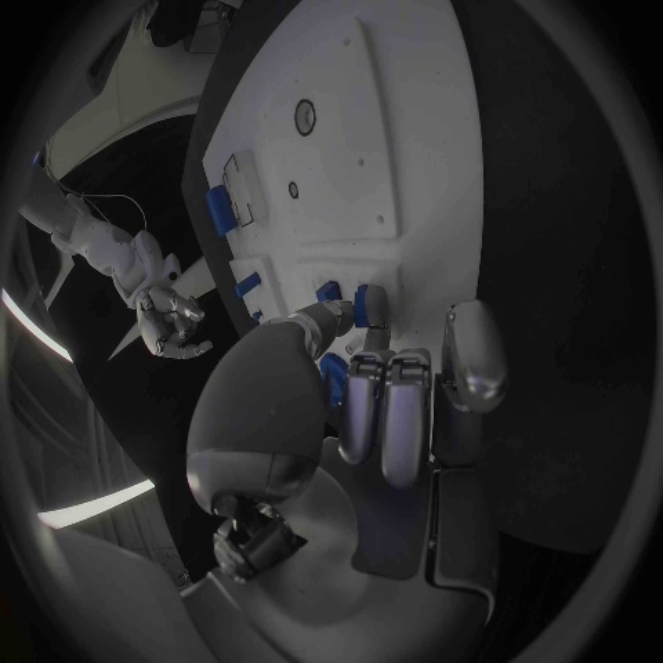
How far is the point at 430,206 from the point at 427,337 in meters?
0.08

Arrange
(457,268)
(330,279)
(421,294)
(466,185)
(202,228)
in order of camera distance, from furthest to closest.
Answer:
(202,228), (330,279), (421,294), (457,268), (466,185)

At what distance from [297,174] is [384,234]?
83 mm

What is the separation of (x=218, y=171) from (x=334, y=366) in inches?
11.52

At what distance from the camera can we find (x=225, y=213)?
22.9 centimetres

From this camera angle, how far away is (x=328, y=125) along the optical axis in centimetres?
9.5

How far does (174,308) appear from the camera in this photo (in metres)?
0.27

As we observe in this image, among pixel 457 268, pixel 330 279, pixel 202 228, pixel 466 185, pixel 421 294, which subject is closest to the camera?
pixel 466 185

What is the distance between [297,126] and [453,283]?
141 millimetres

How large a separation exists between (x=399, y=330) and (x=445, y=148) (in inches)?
4.22

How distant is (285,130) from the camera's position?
0.377ft

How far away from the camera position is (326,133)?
99 millimetres

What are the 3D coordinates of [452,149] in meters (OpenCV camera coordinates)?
(0.061, -0.075, 0.069)

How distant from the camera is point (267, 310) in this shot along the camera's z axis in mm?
296

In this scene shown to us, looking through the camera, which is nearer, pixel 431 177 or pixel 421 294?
pixel 431 177

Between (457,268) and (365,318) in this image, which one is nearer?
(457,268)

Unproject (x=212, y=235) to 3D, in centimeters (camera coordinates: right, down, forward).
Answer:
(-30.5, -19.2, 39.1)

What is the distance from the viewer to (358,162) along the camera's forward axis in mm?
98

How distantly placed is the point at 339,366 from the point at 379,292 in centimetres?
11.7

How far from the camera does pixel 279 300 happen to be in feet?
0.87

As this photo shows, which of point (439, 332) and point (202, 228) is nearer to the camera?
point (439, 332)

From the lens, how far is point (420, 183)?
89mm

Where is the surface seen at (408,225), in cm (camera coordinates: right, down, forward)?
(4.6, -5.3, 10.7)
